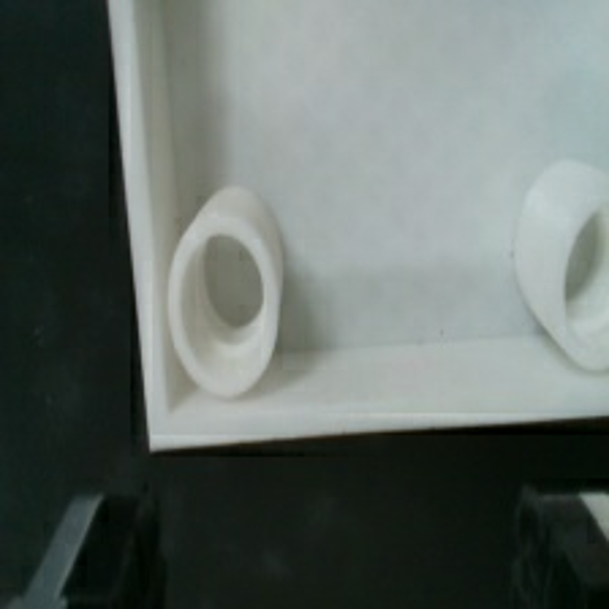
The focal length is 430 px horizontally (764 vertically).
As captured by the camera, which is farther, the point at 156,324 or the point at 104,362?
the point at 104,362

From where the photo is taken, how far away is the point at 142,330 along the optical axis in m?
0.126

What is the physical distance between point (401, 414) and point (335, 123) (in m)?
0.059

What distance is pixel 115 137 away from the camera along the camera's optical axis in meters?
0.147

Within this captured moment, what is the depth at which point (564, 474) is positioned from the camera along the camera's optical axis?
170 millimetres

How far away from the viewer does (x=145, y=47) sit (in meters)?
0.125

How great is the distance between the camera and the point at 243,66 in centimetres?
14.2

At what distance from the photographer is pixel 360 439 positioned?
167mm

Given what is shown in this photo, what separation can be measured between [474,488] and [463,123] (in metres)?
0.081

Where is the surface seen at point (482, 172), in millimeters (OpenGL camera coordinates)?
(60, 25, -149)

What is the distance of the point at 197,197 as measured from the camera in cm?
14.8

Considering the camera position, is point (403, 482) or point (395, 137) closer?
point (395, 137)

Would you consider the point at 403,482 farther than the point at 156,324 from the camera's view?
Yes

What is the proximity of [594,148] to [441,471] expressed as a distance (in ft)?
0.276

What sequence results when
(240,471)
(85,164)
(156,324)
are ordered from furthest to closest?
(240,471) → (85,164) → (156,324)

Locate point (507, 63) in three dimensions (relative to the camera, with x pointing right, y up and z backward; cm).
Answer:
(6.6, 4.4, -14.3)

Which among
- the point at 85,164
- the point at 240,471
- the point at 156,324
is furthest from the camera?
the point at 240,471

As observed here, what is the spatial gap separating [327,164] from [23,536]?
0.480 feet

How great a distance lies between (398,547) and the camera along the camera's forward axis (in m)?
0.175

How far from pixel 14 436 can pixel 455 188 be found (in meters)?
0.172

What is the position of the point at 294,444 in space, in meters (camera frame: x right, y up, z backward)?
(-0.005, -0.032, -0.167)

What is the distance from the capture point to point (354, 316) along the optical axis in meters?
0.156

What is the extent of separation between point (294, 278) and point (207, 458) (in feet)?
0.176
